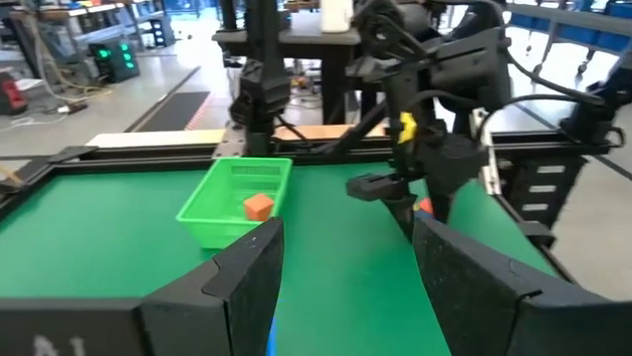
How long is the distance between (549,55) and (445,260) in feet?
14.73

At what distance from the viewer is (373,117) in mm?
540

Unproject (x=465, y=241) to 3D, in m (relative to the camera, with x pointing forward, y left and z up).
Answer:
(0.084, -0.039, -0.017)

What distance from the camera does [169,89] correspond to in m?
3.63

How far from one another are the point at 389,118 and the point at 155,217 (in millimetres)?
347

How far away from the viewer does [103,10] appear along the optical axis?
13.149 feet

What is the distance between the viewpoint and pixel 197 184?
1.747 ft

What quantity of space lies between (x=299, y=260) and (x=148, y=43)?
18.402 ft

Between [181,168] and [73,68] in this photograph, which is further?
[73,68]

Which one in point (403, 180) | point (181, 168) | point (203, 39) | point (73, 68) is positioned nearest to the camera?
point (403, 180)

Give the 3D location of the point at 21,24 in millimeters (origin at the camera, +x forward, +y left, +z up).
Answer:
(3259, 2937, 1529)

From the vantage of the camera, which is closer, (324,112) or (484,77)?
(484,77)

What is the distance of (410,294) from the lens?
340 mm

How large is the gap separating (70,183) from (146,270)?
0.29m

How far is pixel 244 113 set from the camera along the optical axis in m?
0.55

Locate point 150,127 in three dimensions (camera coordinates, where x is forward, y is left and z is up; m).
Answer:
(2.761, 1.406, 0.430)

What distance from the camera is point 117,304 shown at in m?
0.04

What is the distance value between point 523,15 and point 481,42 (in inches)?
166.11

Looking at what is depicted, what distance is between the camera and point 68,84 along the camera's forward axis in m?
3.47

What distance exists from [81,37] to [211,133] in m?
4.04

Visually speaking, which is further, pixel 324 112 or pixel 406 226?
pixel 324 112

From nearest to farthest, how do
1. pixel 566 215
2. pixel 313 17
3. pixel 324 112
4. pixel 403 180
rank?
pixel 403 180, pixel 324 112, pixel 313 17, pixel 566 215

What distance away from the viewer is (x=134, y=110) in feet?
10.23
